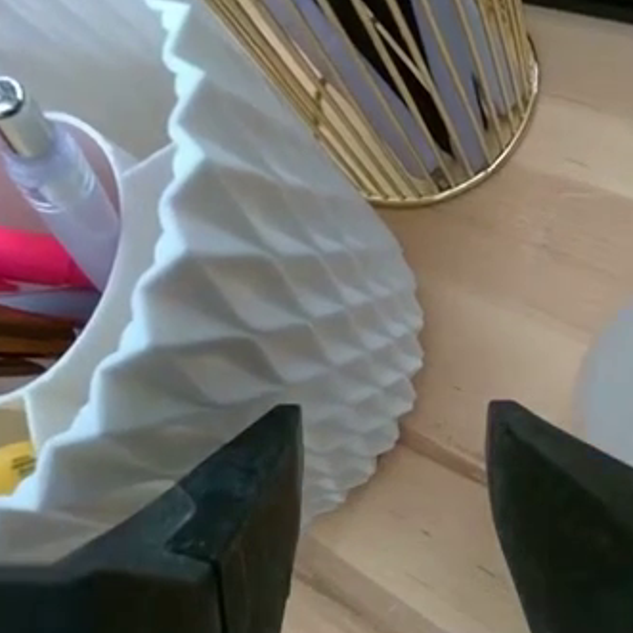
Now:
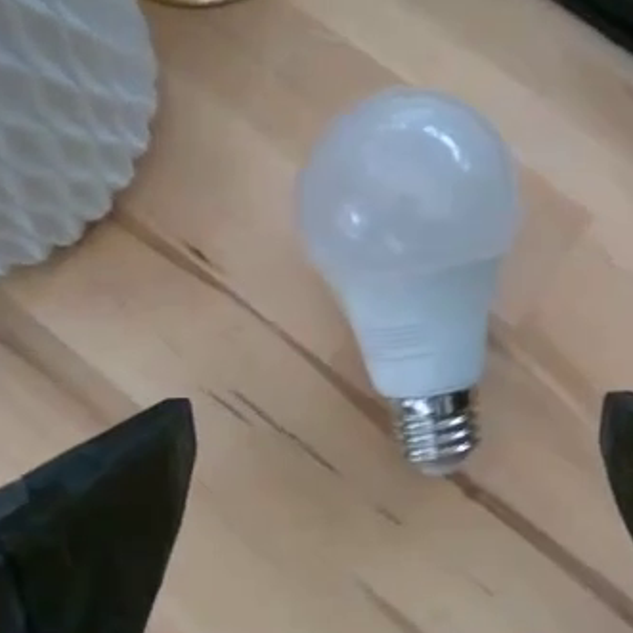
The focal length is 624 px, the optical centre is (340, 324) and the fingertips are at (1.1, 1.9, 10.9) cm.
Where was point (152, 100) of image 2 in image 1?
[418, 317]
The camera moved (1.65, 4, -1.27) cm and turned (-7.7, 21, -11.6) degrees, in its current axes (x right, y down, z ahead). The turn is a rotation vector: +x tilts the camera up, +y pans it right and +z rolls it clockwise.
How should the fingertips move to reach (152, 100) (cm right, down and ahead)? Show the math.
Match in image 1: (418, 317)
Lens distortion: small
Without the rotation = (418, 317) rotated by (7.7, -21, 11.6) degrees = (195, 224)
Disparity in y = 224 - 100 = 124 px
Pixels from centre = 224 - 324 = -100 px
Depth = (focal length * move down - pixels from centre * move ahead) / disparity = (624 * 4 - (-100) * (-1.27)) / 124 = (2496 - 127) / 124 = 2369 / 124 = 19.1 cm
Right of the camera = (x - centre x) * depth / focal length = (152 - 340) * 19.1 / 624 = -5.8 cm
Down from the camera = (y - centre y) * depth / focal length = (100 - 324) * 19.1 / 624 = -6.9 cm
Offset = (right, down, depth) - fingertips = (-5.8, -6.9, 19.1) - (1.1, 1.9, 10.9) = (-6.9, -8.8, 8.2) cm
Between the fingers? no
